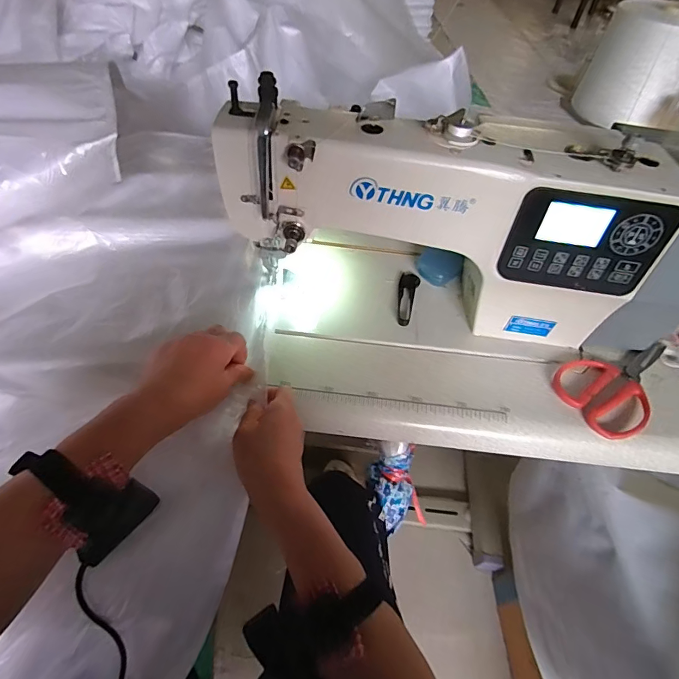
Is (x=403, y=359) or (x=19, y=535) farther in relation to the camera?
(x=403, y=359)

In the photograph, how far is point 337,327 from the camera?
1.852 ft

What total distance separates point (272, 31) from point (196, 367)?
3.197 ft

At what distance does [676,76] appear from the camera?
639 mm

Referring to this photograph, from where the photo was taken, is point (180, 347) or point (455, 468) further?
point (455, 468)

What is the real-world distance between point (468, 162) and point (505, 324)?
22.3 cm

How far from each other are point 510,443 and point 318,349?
24.9 centimetres

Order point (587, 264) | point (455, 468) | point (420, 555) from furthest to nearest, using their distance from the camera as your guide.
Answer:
point (455, 468) > point (420, 555) > point (587, 264)

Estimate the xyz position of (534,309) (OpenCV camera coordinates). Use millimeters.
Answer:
(235, -36, 522)

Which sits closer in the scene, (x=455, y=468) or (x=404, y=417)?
(x=404, y=417)

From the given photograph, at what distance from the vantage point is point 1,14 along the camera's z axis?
1.16 m

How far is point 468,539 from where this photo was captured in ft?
3.64

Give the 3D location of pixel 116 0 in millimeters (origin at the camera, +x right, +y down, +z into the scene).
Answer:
(-588, -895, 1133)

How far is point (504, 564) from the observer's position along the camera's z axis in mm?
1038

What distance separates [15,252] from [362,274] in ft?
1.52

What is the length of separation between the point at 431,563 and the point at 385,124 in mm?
970

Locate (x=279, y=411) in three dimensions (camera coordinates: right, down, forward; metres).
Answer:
(-0.058, 0.070, 0.420)

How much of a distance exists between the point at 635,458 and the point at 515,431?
14.3cm

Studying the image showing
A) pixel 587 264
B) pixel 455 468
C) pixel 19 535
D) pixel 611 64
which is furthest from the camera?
pixel 455 468

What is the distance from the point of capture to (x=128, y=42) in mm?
1171

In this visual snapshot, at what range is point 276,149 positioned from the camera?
0.41 metres

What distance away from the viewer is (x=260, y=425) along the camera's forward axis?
41.2 cm

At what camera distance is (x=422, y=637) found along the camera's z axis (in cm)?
95.2
